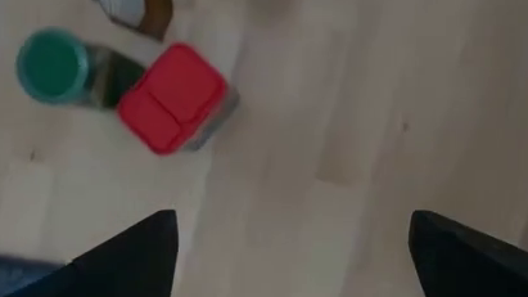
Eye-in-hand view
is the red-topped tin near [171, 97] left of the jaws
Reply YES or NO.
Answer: YES
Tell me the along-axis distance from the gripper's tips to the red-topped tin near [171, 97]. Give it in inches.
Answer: 6 inches from the fingertips.
